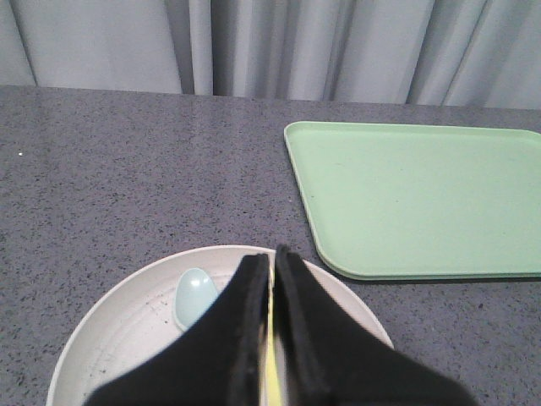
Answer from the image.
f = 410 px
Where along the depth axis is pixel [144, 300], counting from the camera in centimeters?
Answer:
29.1 cm
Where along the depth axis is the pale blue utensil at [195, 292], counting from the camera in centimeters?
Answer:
29.5 cm
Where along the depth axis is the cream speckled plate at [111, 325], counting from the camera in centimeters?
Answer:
26.9 cm
